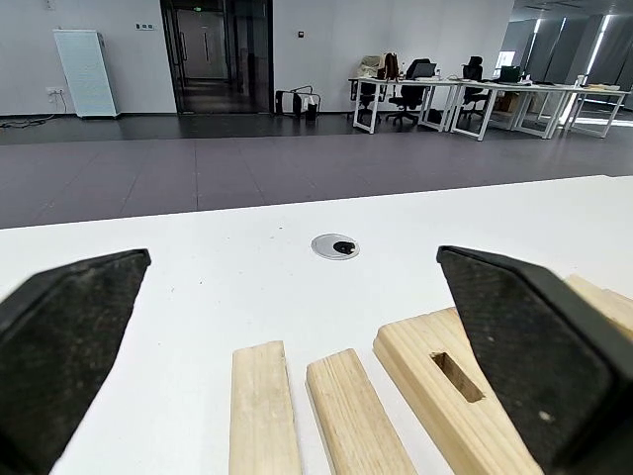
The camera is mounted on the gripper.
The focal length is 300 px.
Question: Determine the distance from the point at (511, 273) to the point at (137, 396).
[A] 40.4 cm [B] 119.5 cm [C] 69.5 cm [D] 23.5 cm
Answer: [D] 23.5 cm

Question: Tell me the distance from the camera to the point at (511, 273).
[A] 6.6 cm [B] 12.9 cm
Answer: [A] 6.6 cm

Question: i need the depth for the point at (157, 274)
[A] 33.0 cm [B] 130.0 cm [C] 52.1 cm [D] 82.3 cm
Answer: [A] 33.0 cm

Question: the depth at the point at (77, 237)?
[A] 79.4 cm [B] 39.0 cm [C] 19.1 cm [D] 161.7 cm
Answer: [B] 39.0 cm

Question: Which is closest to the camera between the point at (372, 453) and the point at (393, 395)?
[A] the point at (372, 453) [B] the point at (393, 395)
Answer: [A] the point at (372, 453)

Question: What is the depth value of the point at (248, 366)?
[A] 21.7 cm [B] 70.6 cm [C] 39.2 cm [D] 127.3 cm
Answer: [A] 21.7 cm

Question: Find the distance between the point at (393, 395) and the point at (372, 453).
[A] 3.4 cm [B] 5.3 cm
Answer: [B] 5.3 cm

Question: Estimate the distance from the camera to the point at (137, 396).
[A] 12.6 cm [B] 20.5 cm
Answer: [B] 20.5 cm

